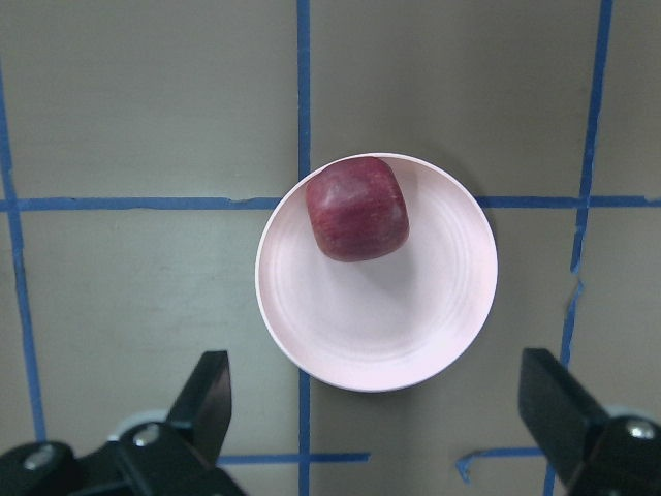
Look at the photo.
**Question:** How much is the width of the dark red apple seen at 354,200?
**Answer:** 6.6cm or so.

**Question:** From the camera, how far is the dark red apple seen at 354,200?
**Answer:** Roughly 32.7cm.

